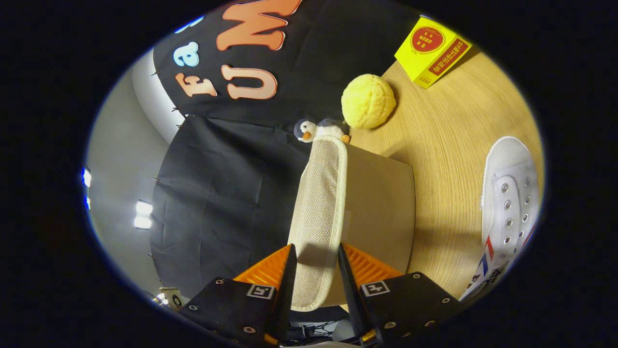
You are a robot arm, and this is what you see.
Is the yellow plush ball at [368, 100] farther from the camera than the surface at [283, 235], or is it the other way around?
The surface at [283, 235].
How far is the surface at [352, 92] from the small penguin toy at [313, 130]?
265 mm.
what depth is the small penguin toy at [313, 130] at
565 mm.
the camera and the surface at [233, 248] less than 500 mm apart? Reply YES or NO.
NO.
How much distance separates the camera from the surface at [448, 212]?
155 mm.
